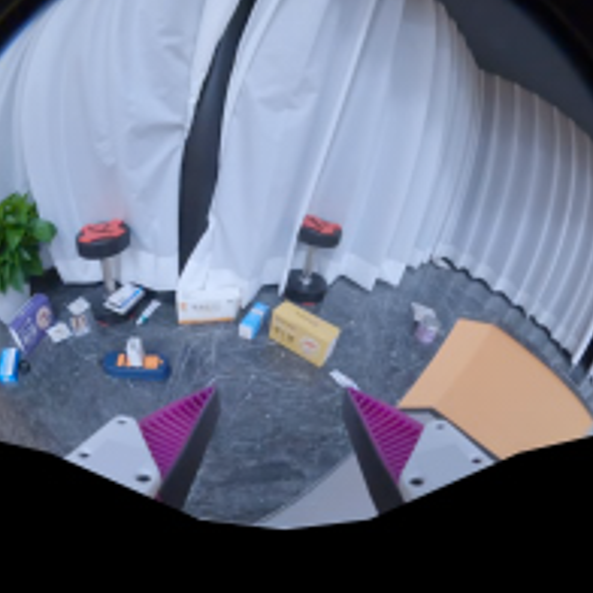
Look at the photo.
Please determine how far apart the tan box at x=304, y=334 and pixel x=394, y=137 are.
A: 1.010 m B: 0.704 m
B
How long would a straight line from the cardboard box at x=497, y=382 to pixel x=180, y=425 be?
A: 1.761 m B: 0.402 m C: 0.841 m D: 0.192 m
A
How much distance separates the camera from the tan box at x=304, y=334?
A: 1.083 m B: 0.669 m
B
